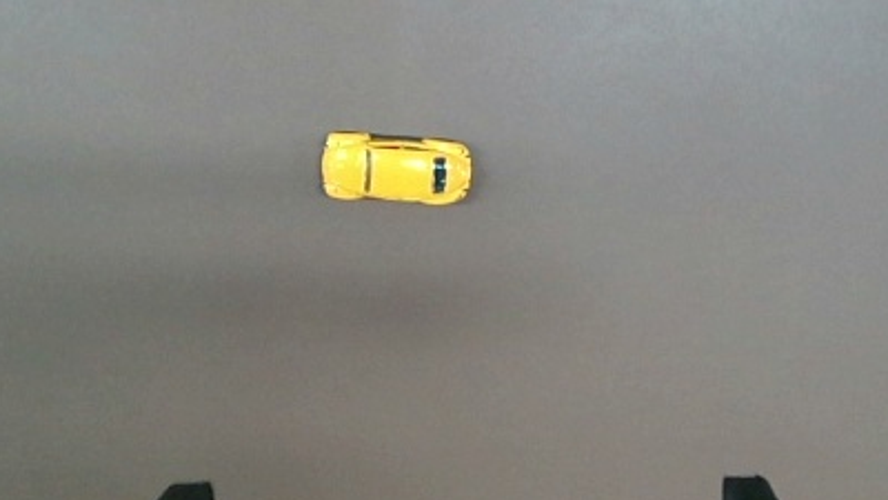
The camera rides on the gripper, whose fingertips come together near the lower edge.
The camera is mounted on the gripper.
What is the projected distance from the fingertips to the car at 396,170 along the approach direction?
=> approx. 425 millimeters
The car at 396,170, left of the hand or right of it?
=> left
